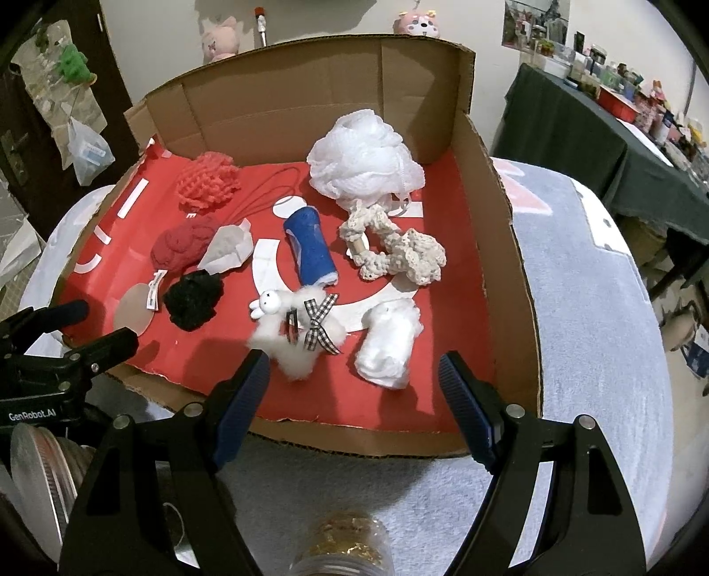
1. In the camera's view, which way would the blue roll need to slide to line up with the red knitted ball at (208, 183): right or left?
Left
2. Which half of the photo, right or left, would you crop off to get rid of the red knitted ball?
Left
3. Which statement about distance from the camera is false: the red knitted ball is nearer or the fluffy white toy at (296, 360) is nearer?
The red knitted ball is nearer
